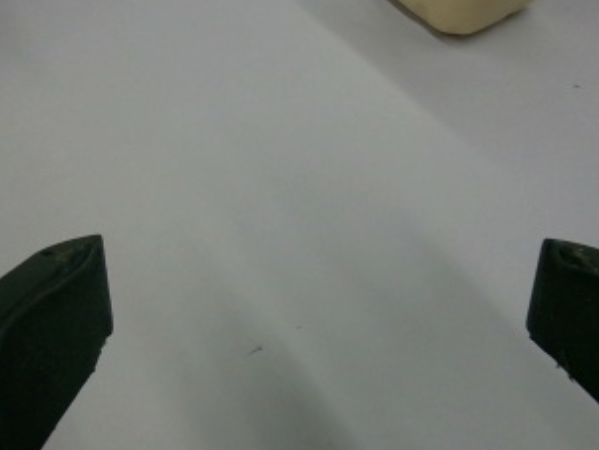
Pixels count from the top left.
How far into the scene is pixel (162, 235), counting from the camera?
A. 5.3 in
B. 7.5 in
B
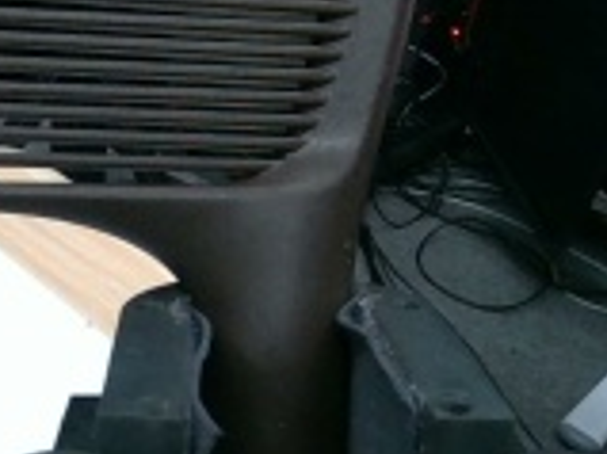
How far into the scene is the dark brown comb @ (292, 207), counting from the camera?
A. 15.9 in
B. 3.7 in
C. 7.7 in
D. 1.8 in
B
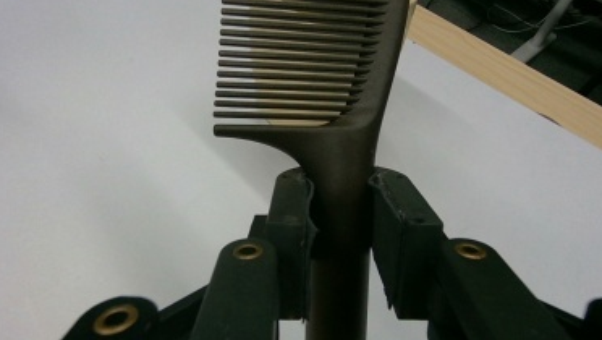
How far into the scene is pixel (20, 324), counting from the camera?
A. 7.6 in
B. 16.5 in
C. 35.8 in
A
